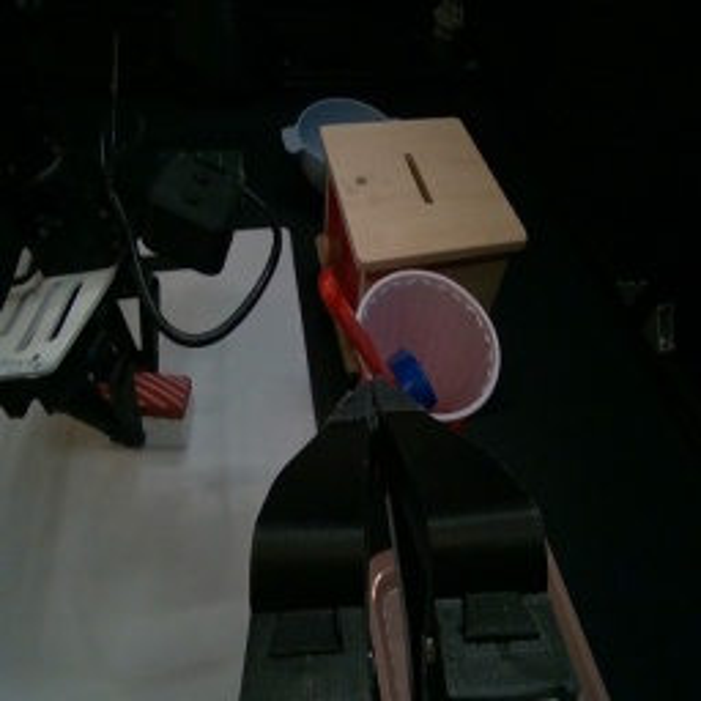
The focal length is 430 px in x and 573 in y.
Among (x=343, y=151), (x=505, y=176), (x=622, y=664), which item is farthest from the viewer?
(x=505, y=176)

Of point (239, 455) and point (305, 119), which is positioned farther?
point (305, 119)

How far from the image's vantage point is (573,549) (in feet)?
1.005

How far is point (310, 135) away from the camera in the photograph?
48.2 centimetres

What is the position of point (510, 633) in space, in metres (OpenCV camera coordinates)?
(0.026, 0.035, 0.069)

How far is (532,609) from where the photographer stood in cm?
7.1

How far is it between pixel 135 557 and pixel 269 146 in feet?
1.305

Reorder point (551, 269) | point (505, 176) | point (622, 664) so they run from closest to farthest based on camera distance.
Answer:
1. point (622, 664)
2. point (551, 269)
3. point (505, 176)

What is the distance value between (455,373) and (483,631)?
24.0 cm

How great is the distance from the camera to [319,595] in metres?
0.071

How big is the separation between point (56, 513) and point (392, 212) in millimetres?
280

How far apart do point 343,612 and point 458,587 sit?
19 mm

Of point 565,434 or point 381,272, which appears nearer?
point 381,272

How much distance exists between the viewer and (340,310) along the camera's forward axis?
0.208 meters

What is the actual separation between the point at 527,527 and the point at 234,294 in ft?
1.189

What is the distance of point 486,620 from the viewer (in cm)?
7.1

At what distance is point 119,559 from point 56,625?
0.129 feet

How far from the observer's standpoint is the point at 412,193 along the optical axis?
33.6cm

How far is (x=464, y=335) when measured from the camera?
29.3cm

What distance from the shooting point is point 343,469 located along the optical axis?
9.0 cm

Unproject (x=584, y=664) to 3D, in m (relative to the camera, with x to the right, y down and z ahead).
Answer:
(0.141, 0.144, 0.258)

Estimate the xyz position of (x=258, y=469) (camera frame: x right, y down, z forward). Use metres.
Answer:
(-0.069, 0.066, 0.314)

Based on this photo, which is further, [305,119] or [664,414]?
[305,119]
